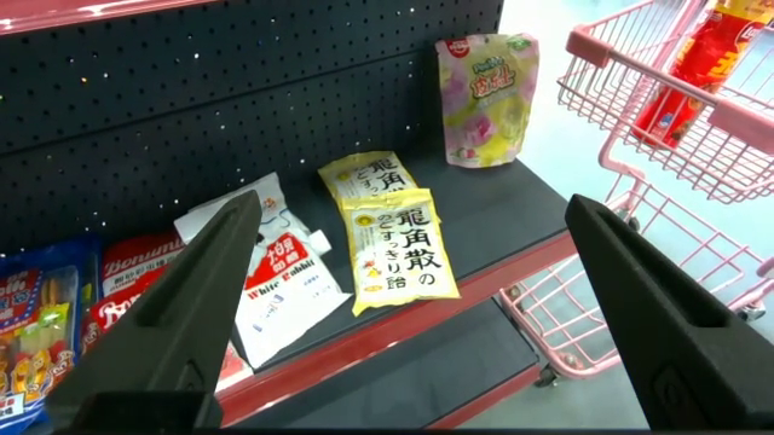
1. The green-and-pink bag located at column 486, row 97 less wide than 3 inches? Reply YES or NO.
NO
